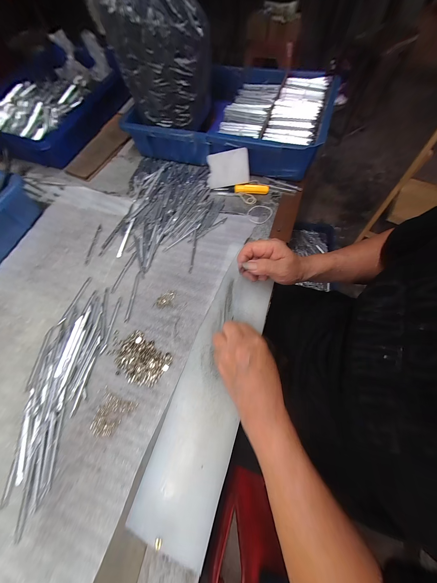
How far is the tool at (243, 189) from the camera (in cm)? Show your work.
Edges: (211, 189), (269, 191)
True span parallel to the image plane: about 12.5 cm
Span in pixels = sqrt((269 - 211)^2 + (191 - 189)^2) = 58 px
Focal length: about 200 px
Distance from the camera = focal length * true span / span in pixels = 200 * 12.5 / 58 = 43.1 cm
